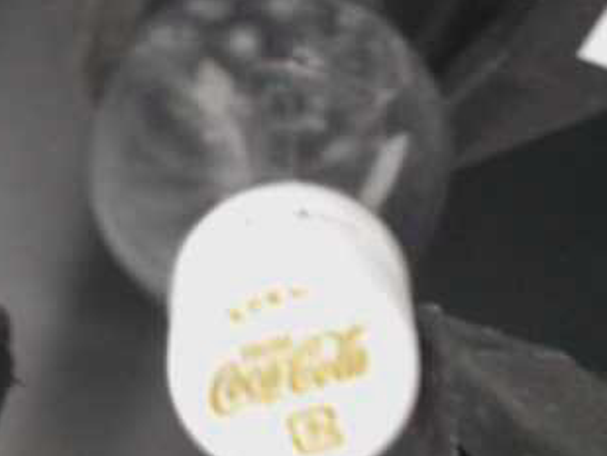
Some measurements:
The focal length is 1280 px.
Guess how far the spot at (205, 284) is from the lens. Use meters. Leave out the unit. 0.165
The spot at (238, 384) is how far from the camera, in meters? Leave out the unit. 0.162
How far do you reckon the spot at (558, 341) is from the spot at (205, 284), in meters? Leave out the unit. 0.239
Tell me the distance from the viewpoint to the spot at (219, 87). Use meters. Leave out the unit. 0.222
